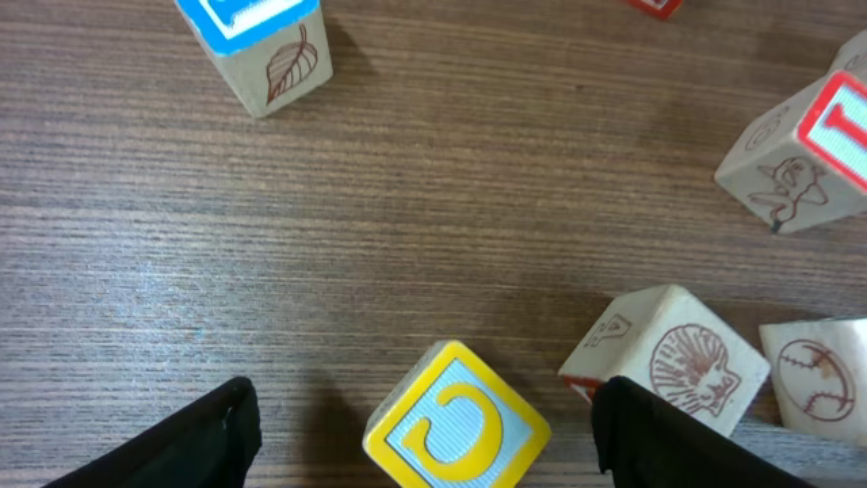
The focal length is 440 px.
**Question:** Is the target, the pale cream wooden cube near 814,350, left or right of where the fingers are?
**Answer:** right

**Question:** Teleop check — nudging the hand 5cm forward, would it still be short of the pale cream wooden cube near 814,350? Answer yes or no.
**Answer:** no

